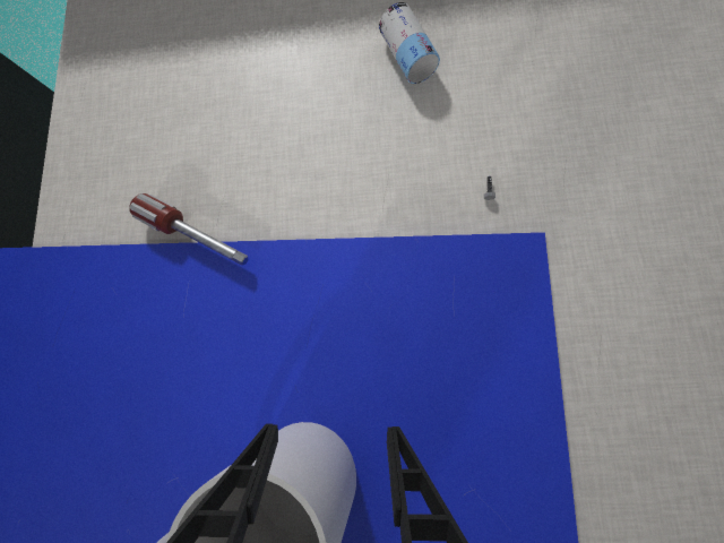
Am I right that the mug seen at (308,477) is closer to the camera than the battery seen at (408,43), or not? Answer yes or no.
Yes
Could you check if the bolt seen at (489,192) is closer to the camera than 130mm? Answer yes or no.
No
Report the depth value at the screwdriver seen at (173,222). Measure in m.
Around 0.31m
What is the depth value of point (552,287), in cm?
Around 29cm
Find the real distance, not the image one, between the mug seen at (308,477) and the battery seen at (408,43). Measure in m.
Around 0.34m
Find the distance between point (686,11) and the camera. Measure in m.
Around 0.32m
